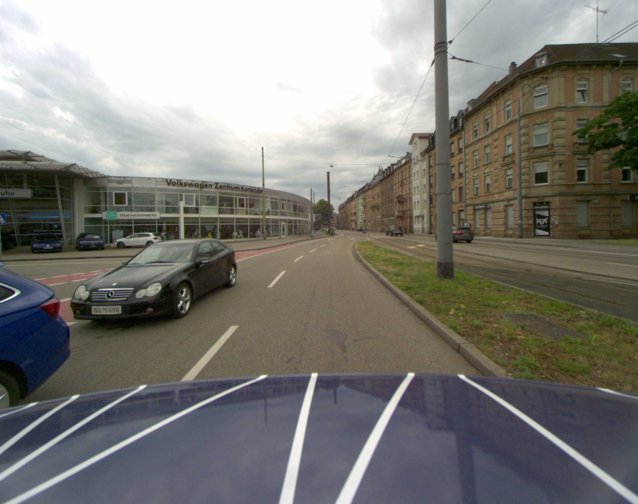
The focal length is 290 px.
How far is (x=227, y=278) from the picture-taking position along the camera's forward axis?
24.8 feet

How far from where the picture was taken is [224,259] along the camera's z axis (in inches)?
292

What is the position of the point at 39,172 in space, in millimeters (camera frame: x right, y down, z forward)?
(-23959, -6821, 23640)

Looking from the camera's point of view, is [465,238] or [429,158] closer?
[465,238]

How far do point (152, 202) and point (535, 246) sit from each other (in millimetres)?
39819

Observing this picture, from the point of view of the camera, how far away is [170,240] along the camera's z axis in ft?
107

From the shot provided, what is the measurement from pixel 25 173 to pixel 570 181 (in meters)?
47.6

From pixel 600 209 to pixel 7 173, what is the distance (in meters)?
51.8

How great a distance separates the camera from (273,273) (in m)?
11.1

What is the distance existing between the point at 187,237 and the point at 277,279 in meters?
27.4

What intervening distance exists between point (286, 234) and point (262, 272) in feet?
110

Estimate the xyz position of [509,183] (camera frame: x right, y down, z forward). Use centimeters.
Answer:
(1960, -706, 2930)

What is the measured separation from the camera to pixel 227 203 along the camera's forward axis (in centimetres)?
3529

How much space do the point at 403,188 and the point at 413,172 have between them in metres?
8.61

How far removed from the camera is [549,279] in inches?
341

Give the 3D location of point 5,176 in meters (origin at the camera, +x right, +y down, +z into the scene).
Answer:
(-30.97, -7.40, 27.30)

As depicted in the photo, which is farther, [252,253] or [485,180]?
[485,180]

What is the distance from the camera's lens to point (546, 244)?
21.7 metres

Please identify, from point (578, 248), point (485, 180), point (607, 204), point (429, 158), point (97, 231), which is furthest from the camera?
point (429, 158)

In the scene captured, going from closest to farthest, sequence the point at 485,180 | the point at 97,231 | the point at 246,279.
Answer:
the point at 246,279 → the point at 97,231 → the point at 485,180

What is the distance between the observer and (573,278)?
8.74 meters

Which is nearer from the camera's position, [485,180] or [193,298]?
[193,298]

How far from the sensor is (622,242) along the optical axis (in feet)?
68.3
